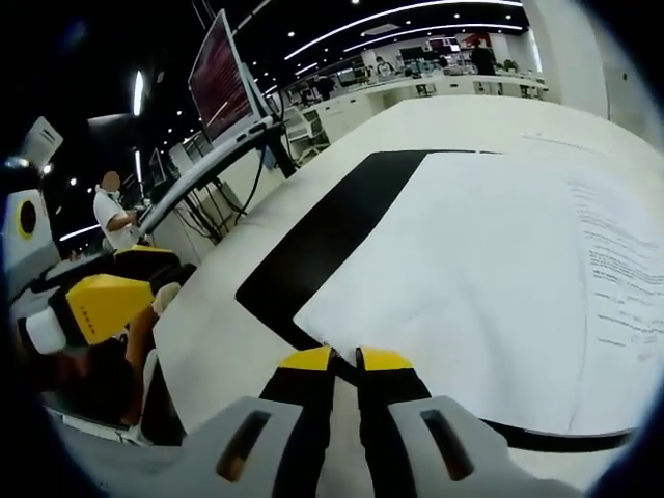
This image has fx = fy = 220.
<question>Estimate the distance between the camera and the page at pixel [467, 269]. Tell me briefly. Don't guess: give 'unknown' if it isn't shown.</question>
<answer>The depth is 13.0 centimeters.</answer>
